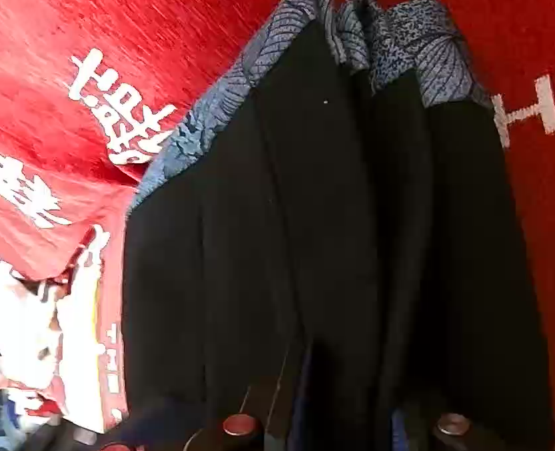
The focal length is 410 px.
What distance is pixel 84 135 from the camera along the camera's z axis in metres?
0.45

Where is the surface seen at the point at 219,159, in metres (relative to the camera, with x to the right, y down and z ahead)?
(-0.027, -0.030, 0.183)

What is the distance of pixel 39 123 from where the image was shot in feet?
1.43

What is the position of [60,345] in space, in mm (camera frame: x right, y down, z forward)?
(-675, 347, 1088)

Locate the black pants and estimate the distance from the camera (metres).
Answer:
(330,223), 0.125 metres

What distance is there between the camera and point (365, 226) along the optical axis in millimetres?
114

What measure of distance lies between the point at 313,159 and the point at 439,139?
1.61 inches

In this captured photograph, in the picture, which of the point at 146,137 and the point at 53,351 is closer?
the point at 146,137

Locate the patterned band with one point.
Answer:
(410,56)

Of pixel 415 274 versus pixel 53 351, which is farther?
pixel 53 351

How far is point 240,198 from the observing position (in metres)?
0.17

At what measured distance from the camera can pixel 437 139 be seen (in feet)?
0.38

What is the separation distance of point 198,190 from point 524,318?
14.9cm

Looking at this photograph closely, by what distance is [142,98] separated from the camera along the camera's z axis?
334mm

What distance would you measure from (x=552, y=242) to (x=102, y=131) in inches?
18.22

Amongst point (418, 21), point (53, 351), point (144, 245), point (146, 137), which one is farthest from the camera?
point (53, 351)

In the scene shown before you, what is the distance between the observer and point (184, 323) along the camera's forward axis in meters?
0.19

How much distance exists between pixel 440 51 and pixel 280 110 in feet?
0.20

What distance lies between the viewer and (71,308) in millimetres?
813
